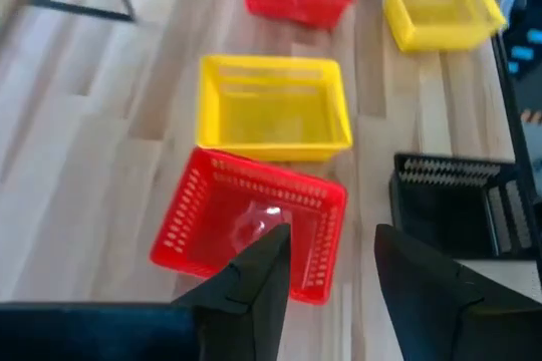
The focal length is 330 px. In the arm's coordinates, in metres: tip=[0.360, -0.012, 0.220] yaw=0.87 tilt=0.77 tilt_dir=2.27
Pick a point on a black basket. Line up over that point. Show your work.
Black basket: pixel (462, 207)
Going straight down, the gripper lands at: (284, 295)
Error right in the picture ~ 0.215 m
Error up in the picture ~ 0.105 m
Picture right, in the arm's axes = (cos(yaw), sin(yaw)) = (cos(0.87), sin(0.87)) = (0.645, 0.764)
Picture up, in the arm's axes = (-sin(yaw), cos(yaw)) = (-0.764, 0.645)
Move = error right * picture right + error up * picture up = 0.215 * (0.645, 0.764) + 0.105 * (-0.764, 0.645) = (0.058, 0.232) m
New position = tip + move = (0.360, -0.012) + (0.058, 0.232) = (0.418, 0.220) m
Length of the move = sqrt(0.058**2 + 0.232**2) = 0.239 m
Lined up before the move (within 0.02 m)? 0.239 >= 0.02, so no
